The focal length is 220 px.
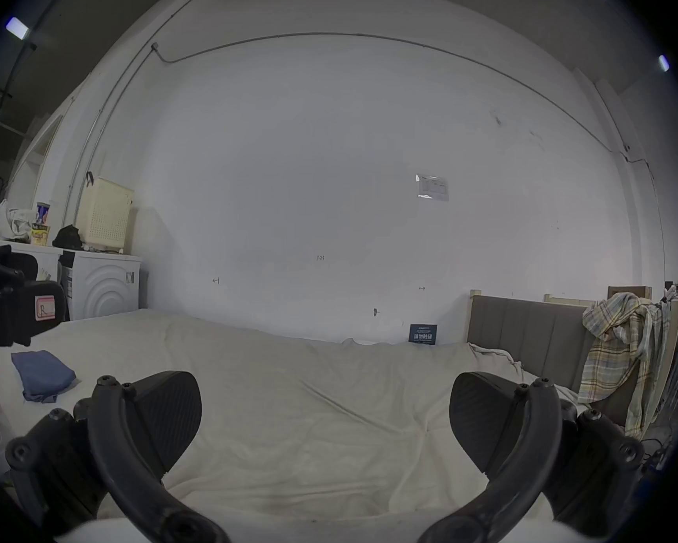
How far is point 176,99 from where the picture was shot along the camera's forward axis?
1.303 m

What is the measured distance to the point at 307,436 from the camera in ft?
1.301

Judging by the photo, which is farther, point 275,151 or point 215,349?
point 275,151

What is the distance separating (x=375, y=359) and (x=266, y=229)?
3.081ft

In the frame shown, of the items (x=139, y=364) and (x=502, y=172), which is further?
(x=502, y=172)

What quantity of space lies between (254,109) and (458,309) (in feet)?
6.590

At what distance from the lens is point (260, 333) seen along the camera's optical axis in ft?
3.627

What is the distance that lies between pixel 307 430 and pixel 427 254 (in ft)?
3.775

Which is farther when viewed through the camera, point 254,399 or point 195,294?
point 195,294

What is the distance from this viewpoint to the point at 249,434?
1.189 feet

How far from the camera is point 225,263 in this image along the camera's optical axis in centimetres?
126.2

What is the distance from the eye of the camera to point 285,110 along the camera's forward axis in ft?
4.283

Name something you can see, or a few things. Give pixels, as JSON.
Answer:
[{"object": "grey headboard", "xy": [526, 334]}]

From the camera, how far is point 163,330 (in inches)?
31.83

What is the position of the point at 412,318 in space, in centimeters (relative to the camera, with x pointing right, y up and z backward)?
(44.1, -28.0, -126.7)

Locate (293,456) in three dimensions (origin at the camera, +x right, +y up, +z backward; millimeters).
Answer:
(-81, -357, -328)

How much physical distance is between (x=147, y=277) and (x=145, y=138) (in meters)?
1.341

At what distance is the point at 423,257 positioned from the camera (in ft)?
4.202
